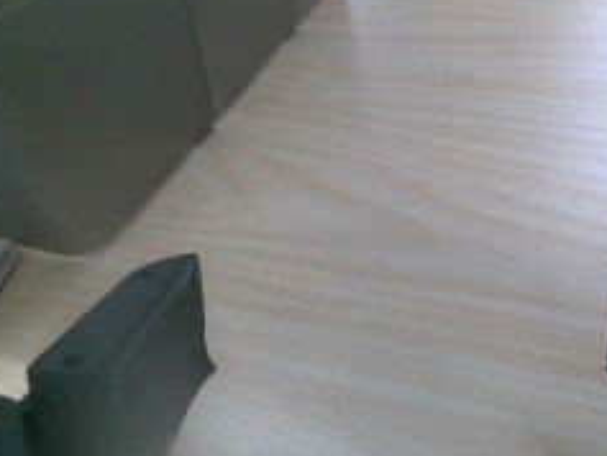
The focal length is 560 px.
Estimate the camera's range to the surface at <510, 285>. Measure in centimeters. I'd say 14.0cm.
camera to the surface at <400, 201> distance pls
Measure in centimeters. The surface at <400, 201> sits about 16.8cm away.
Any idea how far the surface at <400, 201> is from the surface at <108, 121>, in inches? About 3.3in.
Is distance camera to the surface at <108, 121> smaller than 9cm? Nope.
